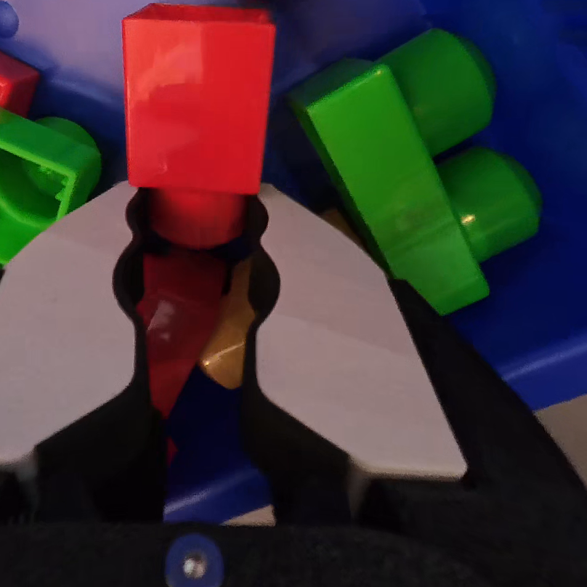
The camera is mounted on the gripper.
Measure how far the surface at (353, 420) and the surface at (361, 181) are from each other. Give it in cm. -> 5.9 cm
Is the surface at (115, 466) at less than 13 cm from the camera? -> yes
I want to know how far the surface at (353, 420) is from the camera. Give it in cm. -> 7.4 cm
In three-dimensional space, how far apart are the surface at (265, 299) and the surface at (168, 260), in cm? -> 4.8 cm
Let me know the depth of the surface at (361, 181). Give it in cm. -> 11.4 cm
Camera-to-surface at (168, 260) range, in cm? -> 13.9 cm
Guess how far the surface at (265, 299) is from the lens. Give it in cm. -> 10.3 cm
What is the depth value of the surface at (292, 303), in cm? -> 9.0 cm
